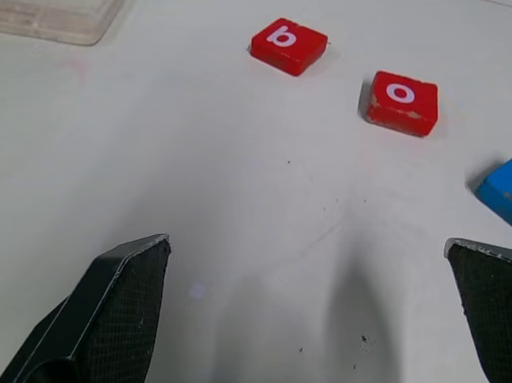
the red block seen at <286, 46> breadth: 32 millimeters
